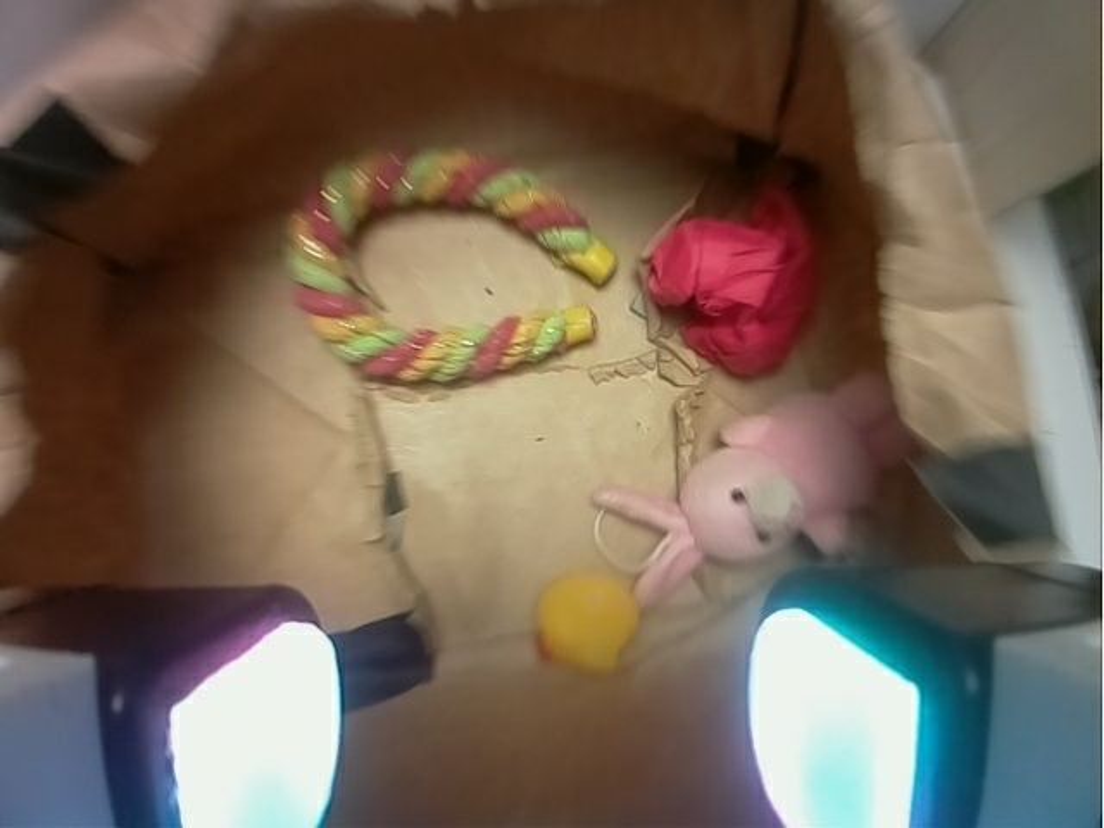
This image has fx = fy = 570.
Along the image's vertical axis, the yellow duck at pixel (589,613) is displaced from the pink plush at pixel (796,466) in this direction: down.
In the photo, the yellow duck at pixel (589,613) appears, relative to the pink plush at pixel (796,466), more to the left.
